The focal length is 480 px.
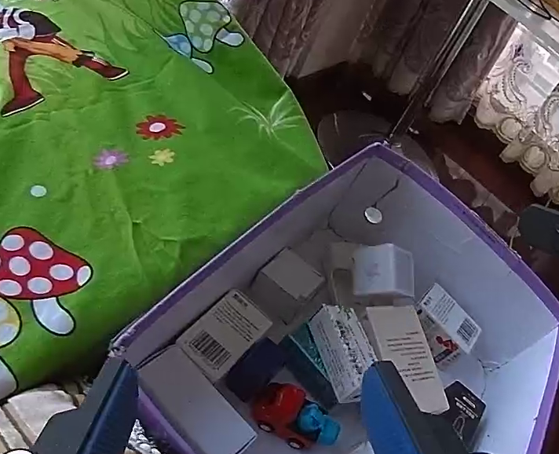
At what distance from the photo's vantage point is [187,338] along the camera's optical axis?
0.32 metres

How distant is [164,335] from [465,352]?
0.883ft

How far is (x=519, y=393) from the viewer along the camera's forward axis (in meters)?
0.37

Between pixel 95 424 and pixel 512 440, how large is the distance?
0.34m

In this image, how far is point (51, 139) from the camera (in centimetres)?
30.6

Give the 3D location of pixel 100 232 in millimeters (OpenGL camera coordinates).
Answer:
(-106, -3, -274)

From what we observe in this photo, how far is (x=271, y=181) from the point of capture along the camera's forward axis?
0.35 metres

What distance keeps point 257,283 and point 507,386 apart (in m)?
0.25

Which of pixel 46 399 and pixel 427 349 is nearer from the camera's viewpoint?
pixel 46 399

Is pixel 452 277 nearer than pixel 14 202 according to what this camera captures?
No

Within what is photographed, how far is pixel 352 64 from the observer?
1716mm

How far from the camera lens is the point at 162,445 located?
209mm

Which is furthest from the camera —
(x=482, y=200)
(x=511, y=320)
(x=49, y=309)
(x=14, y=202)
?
(x=482, y=200)

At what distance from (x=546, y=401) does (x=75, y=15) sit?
1.771ft

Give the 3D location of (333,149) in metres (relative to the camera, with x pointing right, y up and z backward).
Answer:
(0.162, 0.231, -1.436)

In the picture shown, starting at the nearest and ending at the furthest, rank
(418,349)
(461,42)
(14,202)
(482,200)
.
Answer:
1. (14,202)
2. (418,349)
3. (461,42)
4. (482,200)

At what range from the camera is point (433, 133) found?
175.4 cm

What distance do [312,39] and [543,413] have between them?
1.28 meters

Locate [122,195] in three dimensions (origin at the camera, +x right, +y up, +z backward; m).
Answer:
(-0.099, 0.020, -0.295)

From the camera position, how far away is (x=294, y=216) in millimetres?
364

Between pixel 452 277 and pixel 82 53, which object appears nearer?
pixel 82 53

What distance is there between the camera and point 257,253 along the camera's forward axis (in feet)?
1.16

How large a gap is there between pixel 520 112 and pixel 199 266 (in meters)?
1.63
